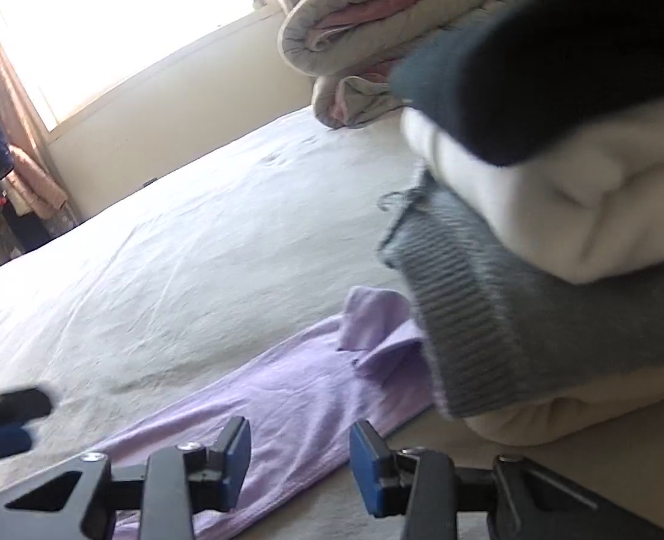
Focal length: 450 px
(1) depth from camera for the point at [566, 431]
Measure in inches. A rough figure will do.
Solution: about 6 inches
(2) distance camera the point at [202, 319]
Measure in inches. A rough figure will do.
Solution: about 14 inches
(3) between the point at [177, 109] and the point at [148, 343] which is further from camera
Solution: the point at [177, 109]
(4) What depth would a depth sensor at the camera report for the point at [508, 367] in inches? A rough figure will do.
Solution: about 5 inches
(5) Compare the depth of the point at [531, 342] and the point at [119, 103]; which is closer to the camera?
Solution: the point at [531, 342]
